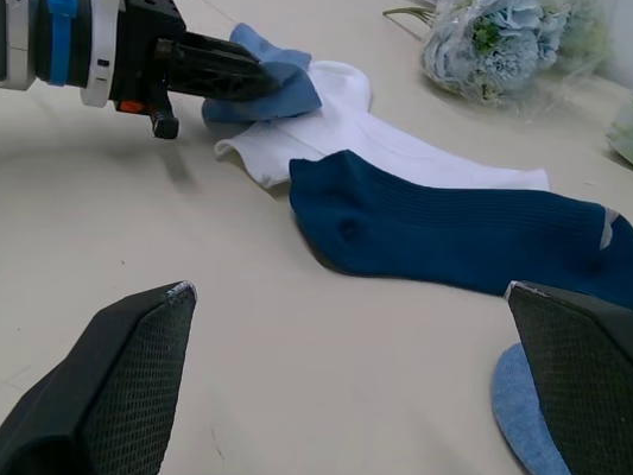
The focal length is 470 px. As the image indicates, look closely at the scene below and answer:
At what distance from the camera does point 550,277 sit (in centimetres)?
24.9

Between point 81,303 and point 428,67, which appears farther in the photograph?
point 428,67

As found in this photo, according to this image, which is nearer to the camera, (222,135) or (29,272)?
(29,272)

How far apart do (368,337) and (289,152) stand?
0.455 feet

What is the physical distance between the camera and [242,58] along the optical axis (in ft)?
0.94

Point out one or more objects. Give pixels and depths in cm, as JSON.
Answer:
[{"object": "navy sock", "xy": [459, 233], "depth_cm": 26.1}]

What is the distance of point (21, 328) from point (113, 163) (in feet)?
0.39

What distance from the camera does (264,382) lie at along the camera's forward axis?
17.6 cm

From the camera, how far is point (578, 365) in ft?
0.25

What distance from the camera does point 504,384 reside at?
0.628 ft

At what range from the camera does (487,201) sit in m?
0.27

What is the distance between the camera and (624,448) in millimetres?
65

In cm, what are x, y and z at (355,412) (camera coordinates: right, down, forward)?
(1.5, 6.7, 17.5)

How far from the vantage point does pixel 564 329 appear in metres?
0.08

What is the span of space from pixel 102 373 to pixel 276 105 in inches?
10.87

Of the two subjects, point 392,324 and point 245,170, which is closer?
point 392,324

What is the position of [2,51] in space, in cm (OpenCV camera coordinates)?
(-14.9, -8.8, 21.9)

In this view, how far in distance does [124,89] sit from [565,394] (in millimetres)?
251
